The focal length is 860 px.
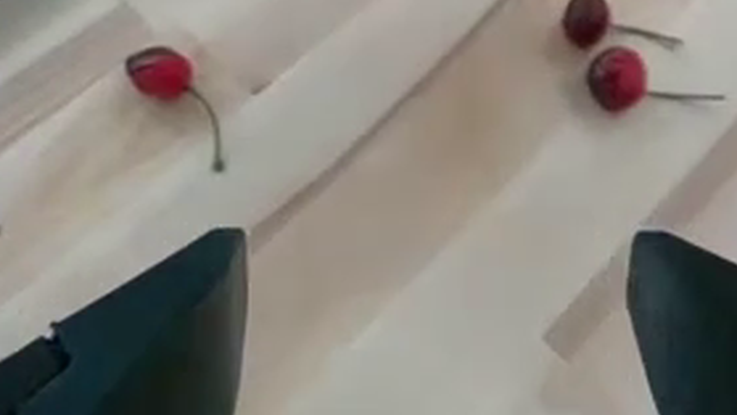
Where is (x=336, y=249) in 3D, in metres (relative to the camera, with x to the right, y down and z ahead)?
(-0.011, 0.014, 0.301)

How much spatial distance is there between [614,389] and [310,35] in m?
0.17

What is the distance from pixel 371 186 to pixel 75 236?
10.4 cm

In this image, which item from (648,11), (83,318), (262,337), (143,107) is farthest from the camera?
(648,11)

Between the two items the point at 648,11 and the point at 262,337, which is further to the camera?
the point at 648,11

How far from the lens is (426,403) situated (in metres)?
0.29

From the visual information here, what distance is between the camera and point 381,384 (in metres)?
0.29

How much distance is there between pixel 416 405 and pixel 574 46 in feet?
0.49

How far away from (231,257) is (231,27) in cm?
24.2

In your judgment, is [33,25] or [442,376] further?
[33,25]

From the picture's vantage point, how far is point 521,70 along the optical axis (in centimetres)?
32.8

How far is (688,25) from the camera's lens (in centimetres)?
34.1

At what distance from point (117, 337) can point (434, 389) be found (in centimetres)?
22.3

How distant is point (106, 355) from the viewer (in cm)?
7.2

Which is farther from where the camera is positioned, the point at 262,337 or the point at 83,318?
the point at 262,337

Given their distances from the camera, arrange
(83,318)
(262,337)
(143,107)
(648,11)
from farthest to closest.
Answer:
(648,11), (143,107), (262,337), (83,318)

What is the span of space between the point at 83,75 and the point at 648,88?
0.21 meters

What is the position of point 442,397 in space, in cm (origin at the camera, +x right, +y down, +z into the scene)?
(2.4, 6.2, 28.8)

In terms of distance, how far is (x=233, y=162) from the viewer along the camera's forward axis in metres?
0.31

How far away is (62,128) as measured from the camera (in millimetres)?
305

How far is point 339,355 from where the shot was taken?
289 mm

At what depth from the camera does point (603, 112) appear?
1.067 ft

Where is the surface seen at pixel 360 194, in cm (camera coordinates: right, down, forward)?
(-0.3, -0.5, 30.7)
